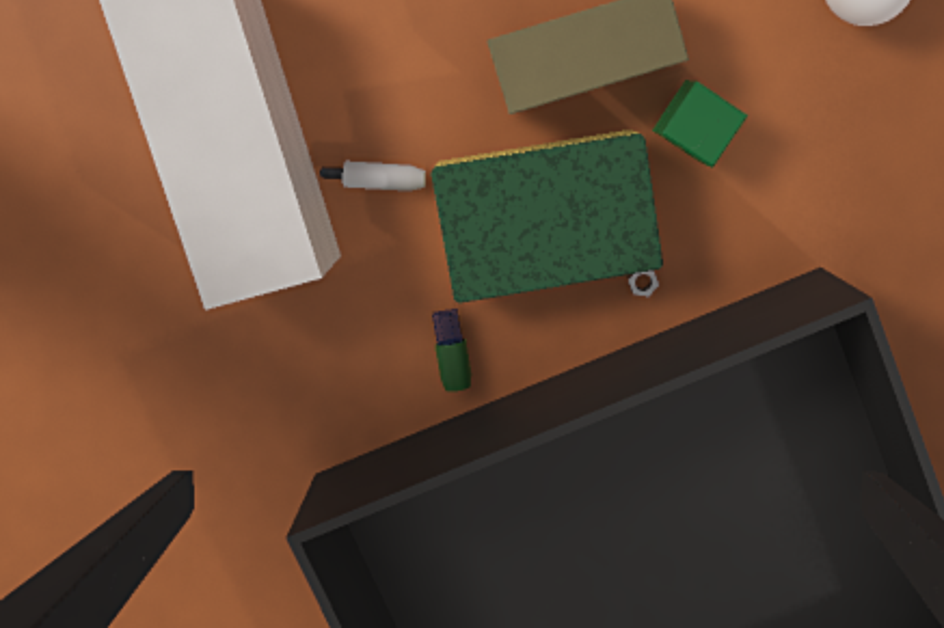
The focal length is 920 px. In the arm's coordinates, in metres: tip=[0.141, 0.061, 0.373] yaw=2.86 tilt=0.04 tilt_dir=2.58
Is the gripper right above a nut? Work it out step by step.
Nut: at (642, 290)
Where the gripper would land: (509, 212)
Error right in the image ~ 0.065 m
Error up in the image ~ -0.042 m
Image right, in the arm's axes = (cos(yaw), sin(yaw)) = (cos(2.86), sin(2.86)) = (-0.961, 0.278)
Image up, in the arm's axes = (-sin(yaw), cos(yaw)) = (-0.278, -0.961)
Move = error right * image right + error up * image up = 0.065 * (-0.961, 0.278) + (-0.042) * (-0.278, -0.961) = (-0.051, 0.058) m
Goal = tip + move = (0.141, 0.061) + (-0.051, 0.058) = (0.090, 0.119) m
Distance to move = sqrt((-0.051)**2 + 0.058**2) = 0.077 m
Lined up (within 0.02 m)? 0.077 >= 0.02, so no
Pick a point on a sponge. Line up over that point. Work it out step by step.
Sponge: at (547, 214)
Where the gripper would land: (509, 212)
Error right in the image ~ 0.017 m
Error up in the image ~ 0.000 m
Image right, in the arm's axes = (cos(yaw), sin(yaw)) = (cos(2.86), sin(2.86)) = (-0.961, 0.278)
Image up, in the arm's axes = (-sin(yaw), cos(yaw)) = (-0.278, -0.961)
Move = error right * image right + error up * image up = 0.017 * (-0.961, 0.278) + 0.000 * (-0.278, -0.961) = (-0.016, 0.005) m
Goal = tip + move = (0.141, 0.061) + (-0.016, 0.005) = (0.125, 0.066) m
Distance to move = sqrt((-0.016)**2 + 0.005**2) = 0.017 m
Lined up before the move (within 0.02 m)? 0.017 < 0.02, so yes
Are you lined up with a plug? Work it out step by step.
Plug: at (376, 175)
Where the gripper would land: (509, 212)
Error right in the image ~ -0.060 m
Error up in the image ~ 0.014 m
Image right, in the arm's axes = (cos(yaw), sin(yaw)) = (cos(2.86), sin(2.86)) = (-0.961, 0.278)
Image up, in the arm's axes = (-sin(yaw), cos(yaw)) = (-0.278, -0.961)
Move = error right * image right + error up * image up = -0.060 * (-0.961, 0.278) + 0.014 * (-0.278, -0.961) = (0.054, -0.030) m
Goal = tip + move = (0.141, 0.061) + (0.054, -0.030) = (0.195, 0.031) m
Distance to move = sqrt(0.054**2 + (-0.030)**2) = 0.062 m
Lined up (within 0.02 m)? 0.062 >= 0.02, so no
